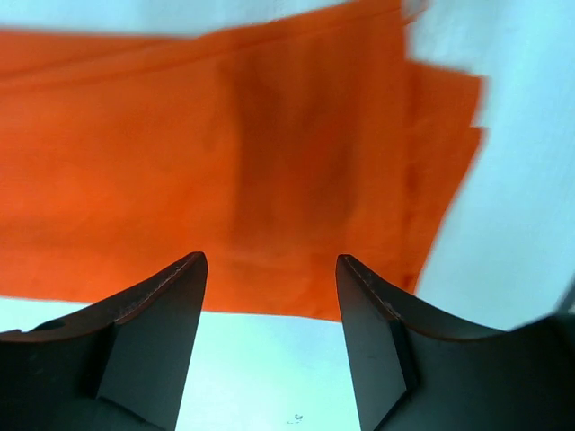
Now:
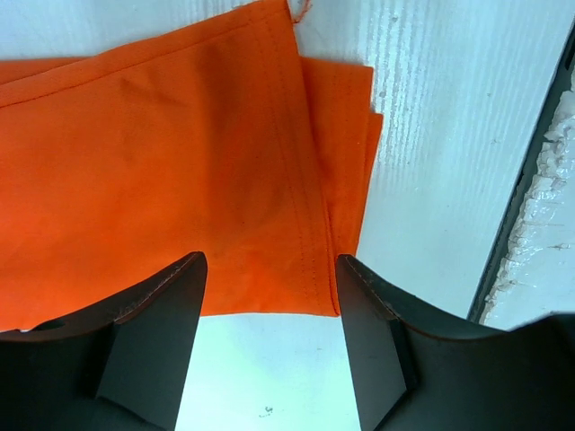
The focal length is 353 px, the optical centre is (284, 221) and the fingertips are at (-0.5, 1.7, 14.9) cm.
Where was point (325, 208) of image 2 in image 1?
[403, 220]
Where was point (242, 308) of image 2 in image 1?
[295, 310]
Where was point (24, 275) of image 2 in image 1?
[86, 248]
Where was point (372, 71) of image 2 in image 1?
[481, 82]
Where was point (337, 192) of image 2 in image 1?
[418, 205]
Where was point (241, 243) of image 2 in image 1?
[307, 245]
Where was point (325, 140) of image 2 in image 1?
[417, 150]
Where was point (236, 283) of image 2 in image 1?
[294, 284]
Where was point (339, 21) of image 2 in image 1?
[456, 24]
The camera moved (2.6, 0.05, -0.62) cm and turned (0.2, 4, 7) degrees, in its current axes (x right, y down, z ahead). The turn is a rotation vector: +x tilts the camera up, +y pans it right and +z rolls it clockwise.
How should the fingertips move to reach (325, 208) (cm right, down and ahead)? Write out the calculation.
In image 1: (403, 220)
Lens distortion: small
With the camera's turn undone = (403, 220) rotated by (-0.2, -4, -7) degrees = (375, 209)
Disparity in x = 375 - 325 = 50 px
Pixels from centre = 375 - 284 = 91 px
Depth = (focal length * move right - pixels from centre * move ahead) / disparity = (353 * 2.6 - 91 * (-0.62)) / 50 = (917.8 - (-56.42)) / 50 = 974.22 / 50 = 19.5 cm
Right of the camera = (x - centre x) * depth / focal length = (325 - 284) * 19.5 / 353 = 2.3 cm
Down from the camera = (y - centre y) * depth / focal length = (208 - 221) * 19.5 / 353 = -0.7 cm
From the fingertips = (right, down, depth) - fingertips = (2.3, -0.7, 19.5) - (-0.5, 1.7, 14.9) = (2.8, -2.4, 4.6) cm
Between the fingers? no
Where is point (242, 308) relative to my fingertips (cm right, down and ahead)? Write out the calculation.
In image 1: (295, 310)
Lens distortion: small
With the camera's turn undone = (295, 310) rotated by (-0.2, -4, -7) degrees = (281, 311)
Disparity in x = 281 - 242 = 39 px
Pixels from centre = 281 - 284 = -3 px
Depth = (focal length * move right - pixels from centre * move ahead) / disparity = (353 * 2.6 - (-3) * (-0.62)) / 39 = (917.8 - 1.86) / 39 = 915.94 / 39 = 23.5 cm
Right of the camera = (x - centre x) * depth / focal length = (242 - 284) * 23.5 / 353 = -2.8 cm
Down from the camera = (y - centre y) * depth / focal length = (308 - 221) * 23.5 / 353 = 5.8 cm
From the fingertips = (right, down, depth) - fingertips = (-2.8, 5.8, 23.5) - (-0.5, 1.7, 14.9) = (-2.3, 4.1, 8.6) cm
Between the fingers? no
